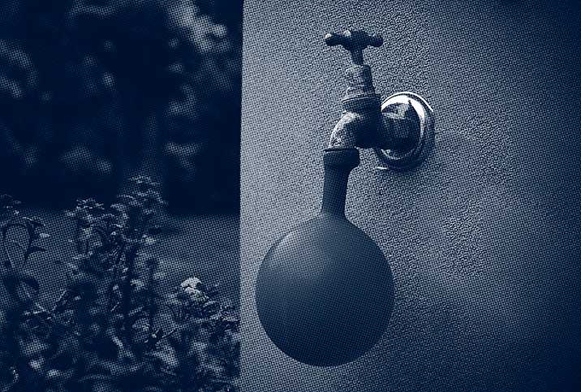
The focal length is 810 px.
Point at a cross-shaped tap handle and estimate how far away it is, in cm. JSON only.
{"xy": [354, 42], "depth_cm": 75.1}
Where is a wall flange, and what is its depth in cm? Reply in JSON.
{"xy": [413, 141], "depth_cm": 79.0}
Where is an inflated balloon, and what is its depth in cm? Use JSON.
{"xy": [325, 281], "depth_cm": 66.3}
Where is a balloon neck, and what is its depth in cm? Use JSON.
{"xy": [337, 178], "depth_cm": 71.5}
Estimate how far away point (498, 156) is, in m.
0.734
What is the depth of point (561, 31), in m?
0.690
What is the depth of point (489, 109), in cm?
74.1
